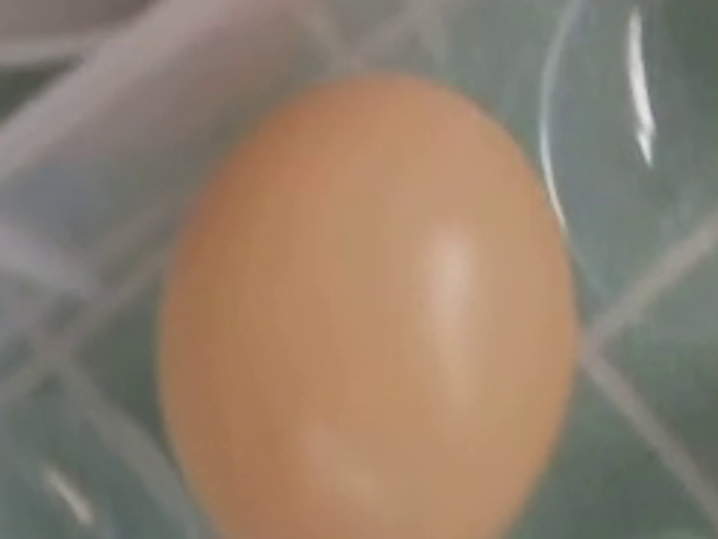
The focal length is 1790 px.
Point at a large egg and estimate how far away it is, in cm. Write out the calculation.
Pixel: (369, 298)
Edges: (160, 337), (575, 337)
Apparent size = 575 - 160 = 415 px
Real size ≈ 4.3 cm
Distance = focal length · real size / apparent size = 1790 · 4.3 / 415 = 18.5 cm
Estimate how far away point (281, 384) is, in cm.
17.6
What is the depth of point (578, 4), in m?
0.213
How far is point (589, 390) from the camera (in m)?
0.217
